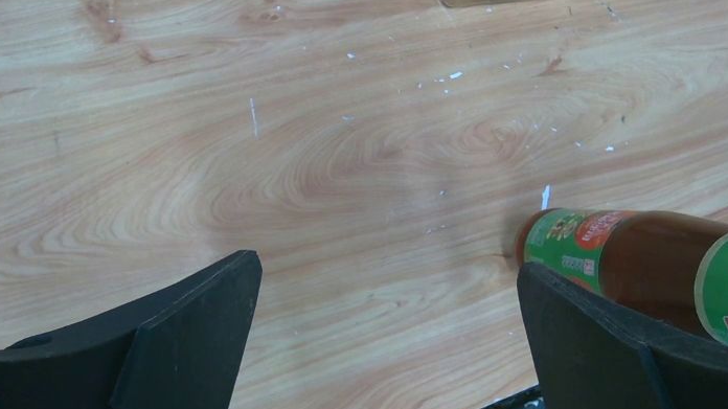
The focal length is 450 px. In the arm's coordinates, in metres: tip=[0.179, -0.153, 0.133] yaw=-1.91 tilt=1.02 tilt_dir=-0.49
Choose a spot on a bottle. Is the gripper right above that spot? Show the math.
Bottle: pixel (721, 279)
Going straight down, the gripper lands at: (336, 267)
Offset right in the image ≈ 0.112 m
Offset up in the image ≈ -0.002 m
Image right, in the arm's axes = (cos(yaw), sin(yaw)) = (cos(-1.91), sin(-1.91)) = (-0.333, -0.943)
Image up, in the arm's axes = (-sin(yaw), cos(yaw)) = (0.943, -0.333)
Move = offset right * image right + offset up * image up = 0.112 * (-0.333, -0.943) + (-0.002) * (0.943, -0.333) = (-0.039, -0.105) m
Target = tip + move = (0.179, -0.153) + (-0.039, -0.105) = (0.140, -0.258) m
Length of the move = sqrt((-0.039)^2 + (-0.105)^2) = 0.112 m
Lined up (within 0.02 m)? 0.112 >= 0.02, so no
